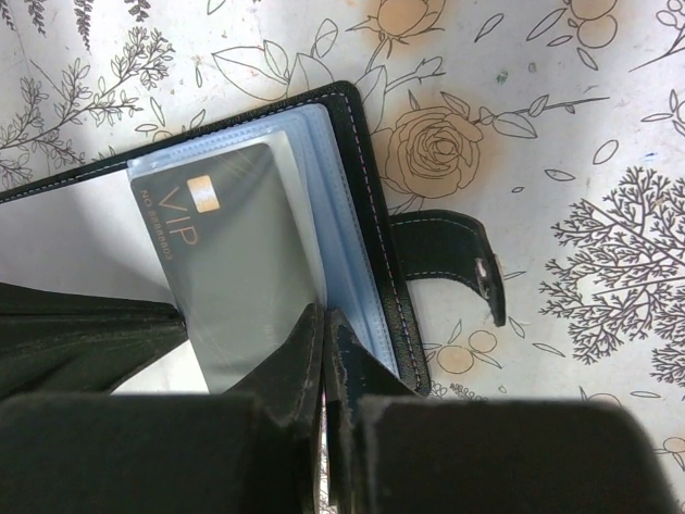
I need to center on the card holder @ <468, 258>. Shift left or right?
right
